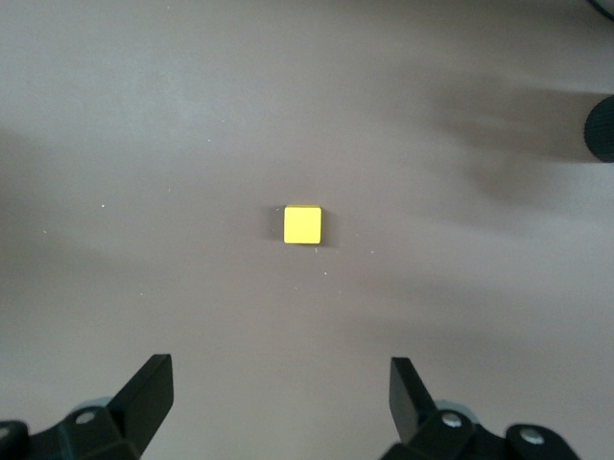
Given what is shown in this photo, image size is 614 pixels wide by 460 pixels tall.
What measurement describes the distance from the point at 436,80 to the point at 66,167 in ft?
1.827

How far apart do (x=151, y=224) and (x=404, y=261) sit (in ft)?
1.273

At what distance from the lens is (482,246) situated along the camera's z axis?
0.557 m

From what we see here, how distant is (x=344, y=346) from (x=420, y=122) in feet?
1.176

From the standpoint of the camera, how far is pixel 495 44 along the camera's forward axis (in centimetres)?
51.6

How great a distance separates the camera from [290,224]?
512 millimetres

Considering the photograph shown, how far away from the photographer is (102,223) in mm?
563

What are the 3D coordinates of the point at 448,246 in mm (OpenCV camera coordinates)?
(209, 23, 558)

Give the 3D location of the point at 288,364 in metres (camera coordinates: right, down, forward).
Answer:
(-0.034, 0.212, 0.591)

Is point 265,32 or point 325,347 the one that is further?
point 325,347

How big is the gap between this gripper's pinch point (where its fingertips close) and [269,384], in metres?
0.475

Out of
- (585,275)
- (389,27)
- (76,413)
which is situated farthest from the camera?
(585,275)

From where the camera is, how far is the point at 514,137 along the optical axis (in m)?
0.533

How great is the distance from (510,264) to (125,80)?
0.633 metres

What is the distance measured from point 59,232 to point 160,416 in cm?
54.3

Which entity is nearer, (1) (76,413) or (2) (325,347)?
(1) (76,413)

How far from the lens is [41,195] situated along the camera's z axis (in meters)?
0.558

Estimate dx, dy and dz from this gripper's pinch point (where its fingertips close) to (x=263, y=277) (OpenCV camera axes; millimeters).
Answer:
(-60, 11, 407)

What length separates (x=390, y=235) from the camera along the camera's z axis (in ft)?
1.829

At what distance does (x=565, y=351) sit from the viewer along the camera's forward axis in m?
0.579

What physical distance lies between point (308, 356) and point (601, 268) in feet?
1.535

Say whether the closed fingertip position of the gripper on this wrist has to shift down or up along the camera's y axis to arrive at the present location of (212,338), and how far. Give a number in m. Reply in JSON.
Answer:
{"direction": "down", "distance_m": 0.110}

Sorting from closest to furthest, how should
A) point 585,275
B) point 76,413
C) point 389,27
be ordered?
point 76,413, point 389,27, point 585,275

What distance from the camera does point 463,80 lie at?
52.3cm

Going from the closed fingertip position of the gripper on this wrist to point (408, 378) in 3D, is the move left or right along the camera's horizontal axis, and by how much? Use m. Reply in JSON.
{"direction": "right", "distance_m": 0.045}

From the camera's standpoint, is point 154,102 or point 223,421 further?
point 223,421

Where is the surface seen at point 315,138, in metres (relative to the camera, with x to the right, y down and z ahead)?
(0.008, -0.135, 0.539)
